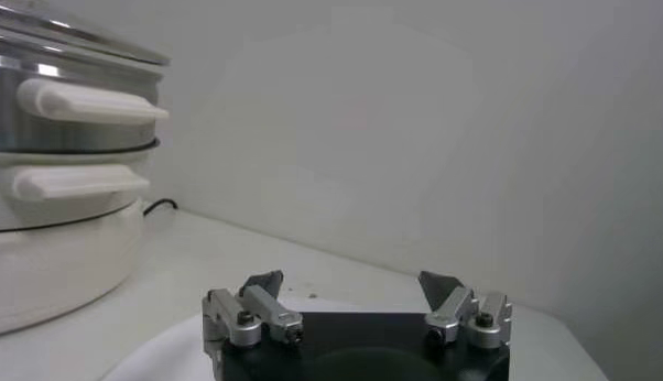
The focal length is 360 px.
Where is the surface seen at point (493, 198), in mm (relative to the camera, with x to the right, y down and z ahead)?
(234, 12, 515)

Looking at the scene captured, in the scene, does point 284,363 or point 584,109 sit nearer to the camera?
point 284,363

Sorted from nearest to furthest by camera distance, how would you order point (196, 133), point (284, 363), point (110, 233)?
point (284, 363)
point (110, 233)
point (196, 133)

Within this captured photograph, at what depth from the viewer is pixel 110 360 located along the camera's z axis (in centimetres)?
28.1

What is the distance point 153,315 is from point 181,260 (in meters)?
0.127

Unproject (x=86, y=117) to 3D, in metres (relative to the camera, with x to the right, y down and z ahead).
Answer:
(-0.173, -0.052, 0.254)

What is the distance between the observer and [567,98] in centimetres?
47.3

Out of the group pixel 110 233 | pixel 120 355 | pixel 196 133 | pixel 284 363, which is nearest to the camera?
pixel 284 363

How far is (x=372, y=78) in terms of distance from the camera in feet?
1.757

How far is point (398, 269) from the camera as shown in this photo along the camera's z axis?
22.41 inches

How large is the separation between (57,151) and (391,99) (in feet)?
1.336

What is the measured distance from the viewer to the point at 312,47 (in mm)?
553

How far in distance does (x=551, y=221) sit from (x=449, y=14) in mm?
322

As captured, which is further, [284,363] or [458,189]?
[458,189]

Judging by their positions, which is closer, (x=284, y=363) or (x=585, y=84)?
(x=284, y=363)

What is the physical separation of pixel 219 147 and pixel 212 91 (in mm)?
92

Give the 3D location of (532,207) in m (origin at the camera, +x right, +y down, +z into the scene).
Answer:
(0.284, 0.024, 0.504)

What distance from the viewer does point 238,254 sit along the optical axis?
0.515 metres

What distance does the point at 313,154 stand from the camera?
1.886 feet

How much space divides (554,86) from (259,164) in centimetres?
44.6

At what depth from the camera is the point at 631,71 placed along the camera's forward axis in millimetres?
450

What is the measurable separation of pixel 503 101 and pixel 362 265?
0.314m

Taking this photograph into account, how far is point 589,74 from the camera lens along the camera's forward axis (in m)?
0.462
